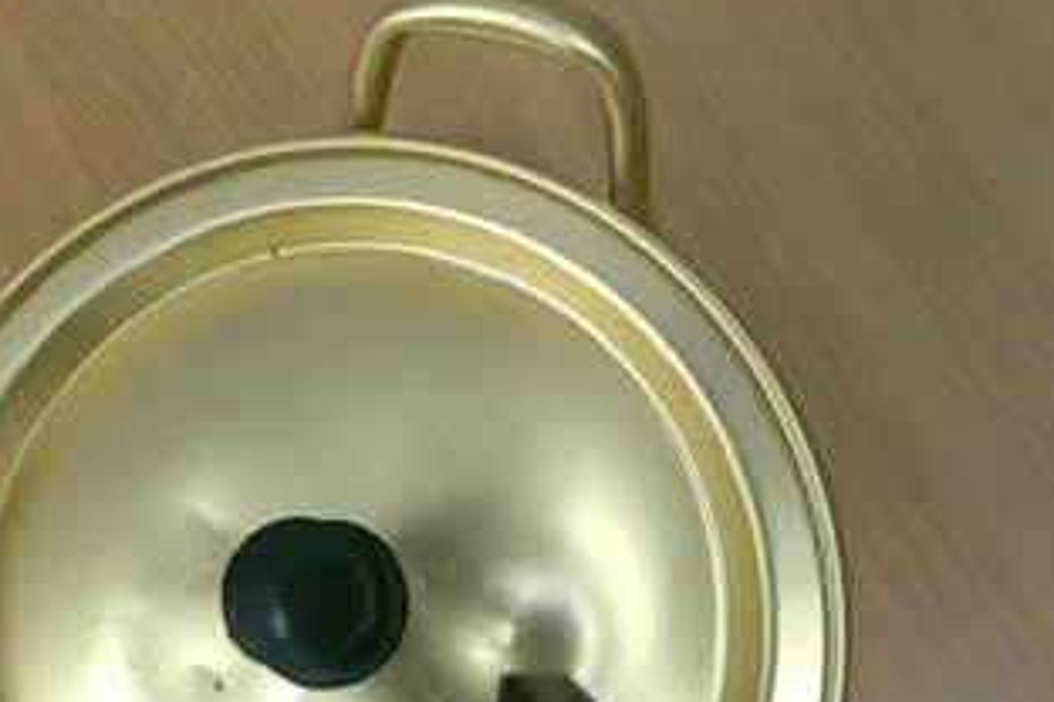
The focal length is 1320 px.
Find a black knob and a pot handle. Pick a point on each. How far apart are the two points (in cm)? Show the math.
Black knob: pixel (315, 595), depth ≈ 19.4 cm
Pot handle: pixel (471, 8), depth ≈ 21.3 cm
Difference in the image plane ≈ 9.6 cm
Depth difference = 21.3 − 19.4 = 1.9 cm
Straight-line distance = √(difference in the image plane² + depth difference²) = √(9.6² + 1.9²) = 9.8 cm
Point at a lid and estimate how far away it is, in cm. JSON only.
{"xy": [359, 430], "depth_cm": 22.9}
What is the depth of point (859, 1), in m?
0.30
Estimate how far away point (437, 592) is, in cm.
21.6
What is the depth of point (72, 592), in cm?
23.1
